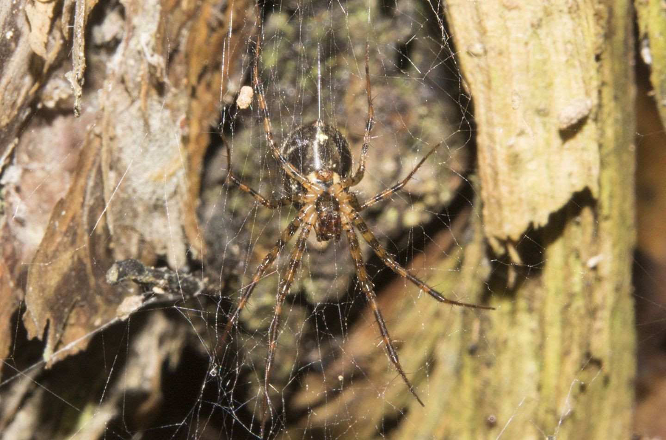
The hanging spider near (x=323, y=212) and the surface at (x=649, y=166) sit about 0.031 meters from each other.
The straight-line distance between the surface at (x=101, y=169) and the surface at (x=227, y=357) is 0.019 meters.
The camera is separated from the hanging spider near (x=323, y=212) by 0.055 meters.
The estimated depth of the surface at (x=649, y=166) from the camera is 0.060 meters.
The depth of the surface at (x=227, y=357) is 0.055 meters.
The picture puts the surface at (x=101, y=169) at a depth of 0.045 meters.
